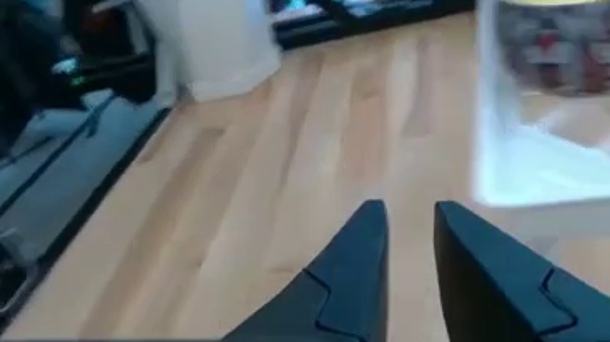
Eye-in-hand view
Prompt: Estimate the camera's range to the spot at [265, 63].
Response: 0.666 m

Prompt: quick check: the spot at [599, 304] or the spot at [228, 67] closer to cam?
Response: the spot at [599, 304]

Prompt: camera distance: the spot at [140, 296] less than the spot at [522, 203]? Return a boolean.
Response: false

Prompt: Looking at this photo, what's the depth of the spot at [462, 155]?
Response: 0.419 m

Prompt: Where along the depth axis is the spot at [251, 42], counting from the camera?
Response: 0.643 m

